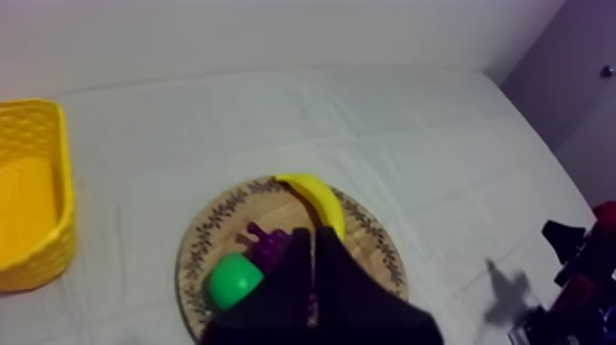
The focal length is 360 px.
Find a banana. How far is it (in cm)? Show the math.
Location: (306, 184)
Endpoints: (311, 205), (328, 187)
Apparent size = √((328 - 311)² + (205 - 187)²) = 25 px
Physical size ≈ 3.7 cm
Distance = focal length · physical size / apparent size = 360 · 3.7 / 25 = 53.3 cm
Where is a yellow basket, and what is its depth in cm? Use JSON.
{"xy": [37, 200], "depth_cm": 39.4}
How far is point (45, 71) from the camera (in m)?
0.475
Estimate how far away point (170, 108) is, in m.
0.612
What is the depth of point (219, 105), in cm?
65.8
